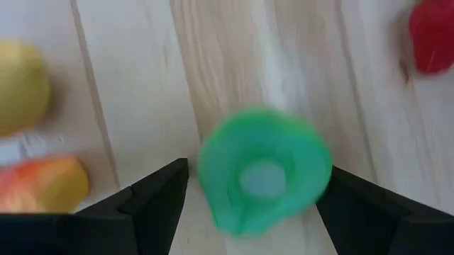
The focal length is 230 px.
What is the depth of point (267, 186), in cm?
8.5
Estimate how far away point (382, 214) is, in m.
0.061
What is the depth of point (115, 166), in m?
0.112
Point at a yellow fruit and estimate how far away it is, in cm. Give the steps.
Location: (24, 78)
Edges: (25, 44), (25, 128)
Size in the image = 128 - 44 = 84 px
Real size ≈ 3.4 cm
Distance = focal length * real size / size in the image = 230 * 3.4 / 84 = 9.3 cm
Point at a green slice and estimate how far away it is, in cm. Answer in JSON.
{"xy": [265, 166], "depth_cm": 8.3}
